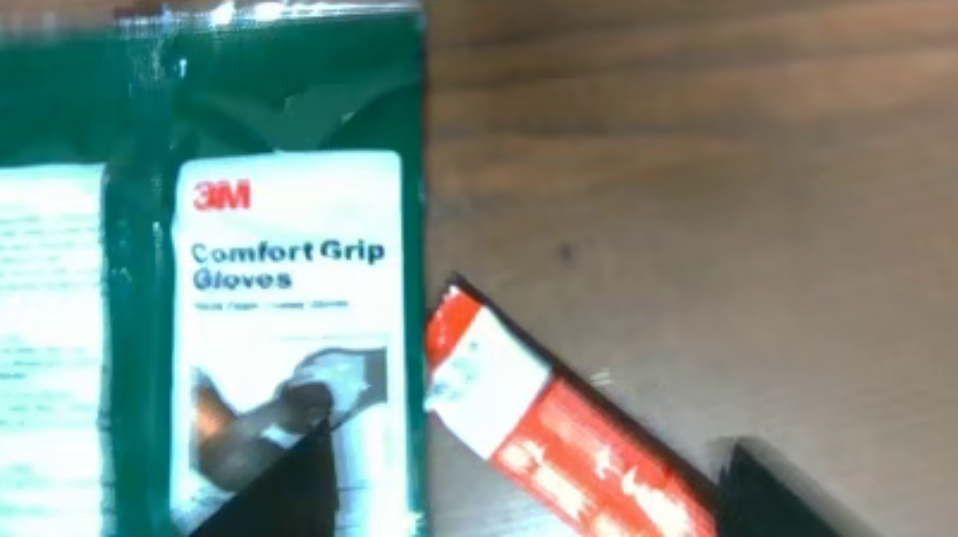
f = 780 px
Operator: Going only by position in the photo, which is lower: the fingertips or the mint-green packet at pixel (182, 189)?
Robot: The fingertips
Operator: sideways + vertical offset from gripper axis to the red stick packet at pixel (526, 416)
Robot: 0.002 m right, 0.072 m down
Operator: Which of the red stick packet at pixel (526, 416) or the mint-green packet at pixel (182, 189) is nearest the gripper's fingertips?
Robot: The red stick packet
